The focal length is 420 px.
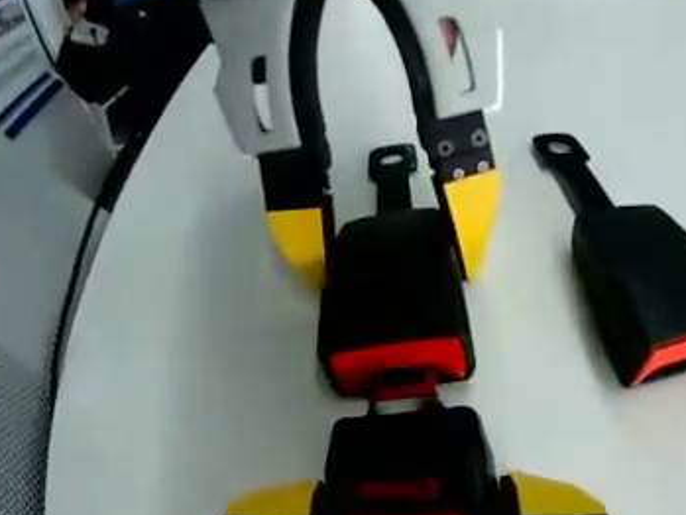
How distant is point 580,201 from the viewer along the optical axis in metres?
0.172

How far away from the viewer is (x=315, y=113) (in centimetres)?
14.4

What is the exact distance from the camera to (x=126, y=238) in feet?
0.875

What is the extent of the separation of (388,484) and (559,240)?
0.430ft

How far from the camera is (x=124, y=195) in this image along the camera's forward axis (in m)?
0.313

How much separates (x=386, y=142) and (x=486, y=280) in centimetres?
12.4

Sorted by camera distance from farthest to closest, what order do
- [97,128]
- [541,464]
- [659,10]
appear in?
[97,128] > [659,10] > [541,464]

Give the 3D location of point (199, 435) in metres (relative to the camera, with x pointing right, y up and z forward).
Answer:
(-0.062, -0.071, 0.153)

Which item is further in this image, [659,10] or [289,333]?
[659,10]

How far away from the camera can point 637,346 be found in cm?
10.5

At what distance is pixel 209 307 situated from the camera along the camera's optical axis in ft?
0.652

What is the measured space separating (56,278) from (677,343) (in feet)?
1.136

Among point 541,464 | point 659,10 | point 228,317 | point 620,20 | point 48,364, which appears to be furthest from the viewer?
point 659,10

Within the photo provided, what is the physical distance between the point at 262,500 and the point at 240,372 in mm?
84

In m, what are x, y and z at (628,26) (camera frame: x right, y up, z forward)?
(0.318, 0.287, 0.347)

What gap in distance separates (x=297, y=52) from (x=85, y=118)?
2038 millimetres

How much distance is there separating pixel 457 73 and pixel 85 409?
22.9cm

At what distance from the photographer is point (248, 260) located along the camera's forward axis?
213mm

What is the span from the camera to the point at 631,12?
0.387 meters

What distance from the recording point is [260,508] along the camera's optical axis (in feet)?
0.279

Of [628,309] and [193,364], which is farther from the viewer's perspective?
[193,364]

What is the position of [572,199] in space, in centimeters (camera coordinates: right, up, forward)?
(11.0, 3.1, 17.8)

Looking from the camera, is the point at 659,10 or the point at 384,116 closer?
the point at 384,116
